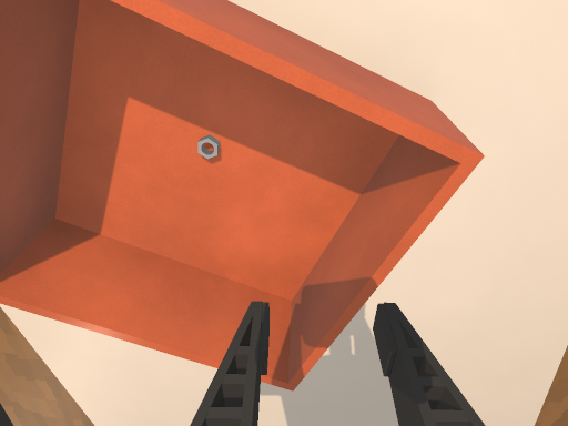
the nut at pixel x=204, y=150 depth estimate: 0.185 meters
the bin at pixel x=186, y=217 depth estimate: 0.210 meters
the surface at x=378, y=42 depth estimate: 0.159 meters
the surface at x=39, y=215 depth estimate: 0.194 meters
the surface at x=417, y=225 depth estimate: 0.136 meters
the surface at x=161, y=335 depth estimate: 0.186 meters
real distance the bin at pixel x=186, y=217 to the surface at x=163, y=137: 0.049 meters
the nut at pixel x=204, y=150 to the surface at x=161, y=335 straight line: 0.095 meters
